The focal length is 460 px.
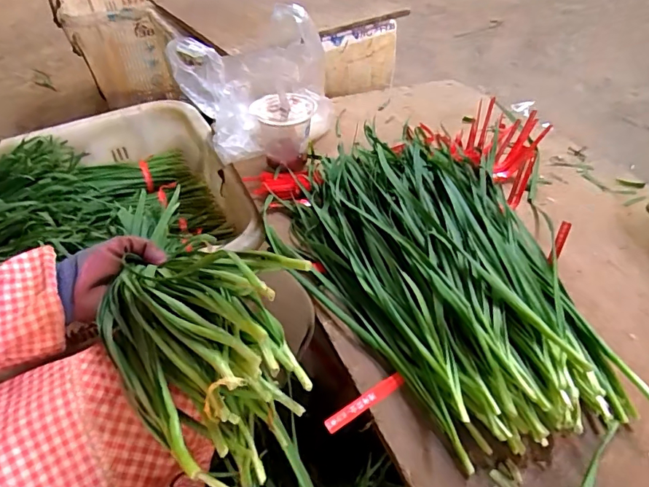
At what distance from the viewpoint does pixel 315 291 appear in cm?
49.5

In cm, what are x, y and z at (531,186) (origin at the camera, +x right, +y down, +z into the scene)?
(27.9, -7.7, 61.8)

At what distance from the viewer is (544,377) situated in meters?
0.354

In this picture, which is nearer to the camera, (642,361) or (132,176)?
(642,361)

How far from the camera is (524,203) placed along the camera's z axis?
0.604 metres

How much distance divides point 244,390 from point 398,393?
0.501 ft

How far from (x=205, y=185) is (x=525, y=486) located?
67.5 cm

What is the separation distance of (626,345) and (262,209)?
420mm

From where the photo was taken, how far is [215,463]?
1.488 feet

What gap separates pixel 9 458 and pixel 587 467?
44.0cm

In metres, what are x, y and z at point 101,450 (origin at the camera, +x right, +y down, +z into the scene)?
(-0.171, 0.158, 0.354)

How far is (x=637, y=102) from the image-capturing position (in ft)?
4.972

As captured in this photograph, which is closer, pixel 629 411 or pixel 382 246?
pixel 629 411

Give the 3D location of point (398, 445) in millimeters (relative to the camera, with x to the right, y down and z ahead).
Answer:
(59, 161, 378)

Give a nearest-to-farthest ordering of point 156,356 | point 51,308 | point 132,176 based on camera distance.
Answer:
point 156,356, point 51,308, point 132,176

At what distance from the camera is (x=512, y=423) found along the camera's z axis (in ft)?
1.201

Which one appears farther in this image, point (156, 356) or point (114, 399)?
point (114, 399)

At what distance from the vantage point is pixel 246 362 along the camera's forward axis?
0.915 ft

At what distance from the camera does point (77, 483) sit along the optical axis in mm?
348

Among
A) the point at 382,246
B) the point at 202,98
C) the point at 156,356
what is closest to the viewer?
the point at 156,356

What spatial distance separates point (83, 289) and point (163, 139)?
49.9 cm

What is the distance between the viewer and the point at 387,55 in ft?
3.684

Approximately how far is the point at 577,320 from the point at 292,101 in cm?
43.1
